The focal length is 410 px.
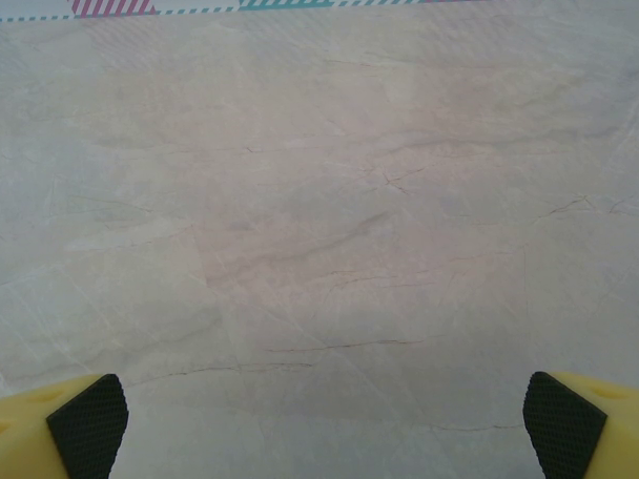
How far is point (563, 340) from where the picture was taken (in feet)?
0.544

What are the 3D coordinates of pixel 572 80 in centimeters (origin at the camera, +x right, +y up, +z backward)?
(16.8, 10.6, -27.2)

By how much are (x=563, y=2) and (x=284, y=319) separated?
356 millimetres

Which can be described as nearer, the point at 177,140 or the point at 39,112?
the point at 177,140

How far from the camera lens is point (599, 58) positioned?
11.25 inches

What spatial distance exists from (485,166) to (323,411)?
0.157m

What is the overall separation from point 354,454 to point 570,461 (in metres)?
0.085

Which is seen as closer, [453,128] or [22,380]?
[22,380]

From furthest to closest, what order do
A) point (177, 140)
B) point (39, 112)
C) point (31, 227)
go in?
point (39, 112)
point (177, 140)
point (31, 227)

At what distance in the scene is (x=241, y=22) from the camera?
1.178 feet

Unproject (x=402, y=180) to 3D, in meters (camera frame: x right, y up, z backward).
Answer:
(0.045, 0.033, -0.227)

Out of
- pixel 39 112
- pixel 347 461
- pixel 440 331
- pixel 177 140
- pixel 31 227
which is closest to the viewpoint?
pixel 347 461

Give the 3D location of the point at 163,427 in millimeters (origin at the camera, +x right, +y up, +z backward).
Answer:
(-60, -72, -157)

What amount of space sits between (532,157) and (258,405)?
19.5cm

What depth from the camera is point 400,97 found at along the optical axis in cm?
27.3

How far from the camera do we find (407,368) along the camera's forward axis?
0.537ft

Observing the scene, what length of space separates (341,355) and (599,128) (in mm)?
206

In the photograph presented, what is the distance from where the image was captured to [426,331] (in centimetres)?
17.3

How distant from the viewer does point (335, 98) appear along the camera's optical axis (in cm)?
27.8

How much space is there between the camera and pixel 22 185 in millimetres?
247

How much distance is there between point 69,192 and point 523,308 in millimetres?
249

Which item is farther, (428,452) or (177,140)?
(177,140)

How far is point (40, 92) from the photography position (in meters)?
0.310
